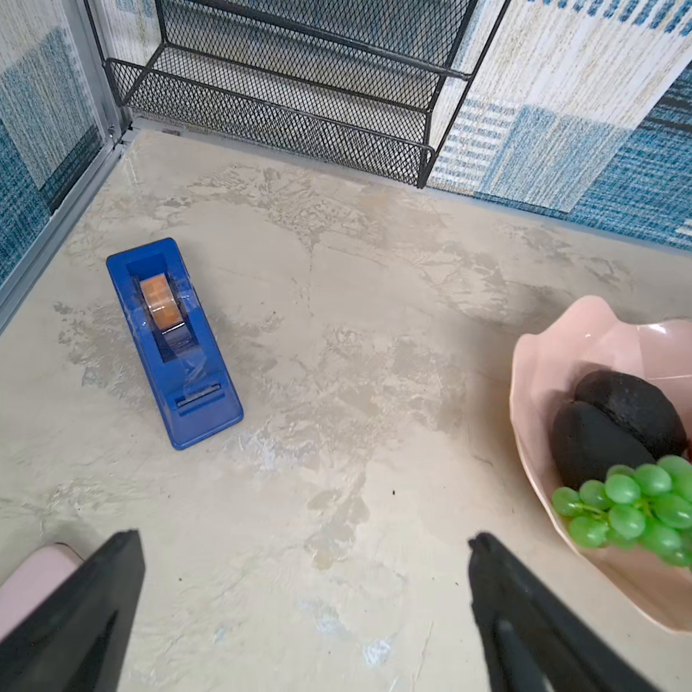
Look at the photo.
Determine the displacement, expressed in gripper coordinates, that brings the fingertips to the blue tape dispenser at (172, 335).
left by 10.1 cm, down by 5.0 cm and forward by 21.4 cm
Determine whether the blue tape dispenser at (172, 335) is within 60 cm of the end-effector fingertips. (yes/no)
yes
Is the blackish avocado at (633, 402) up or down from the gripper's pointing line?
down
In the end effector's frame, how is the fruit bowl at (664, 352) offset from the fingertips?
right by 33.7 cm, down by 8.6 cm and forward by 24.8 cm
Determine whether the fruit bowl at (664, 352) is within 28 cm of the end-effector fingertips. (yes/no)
no
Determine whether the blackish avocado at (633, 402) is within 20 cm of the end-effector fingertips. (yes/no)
no
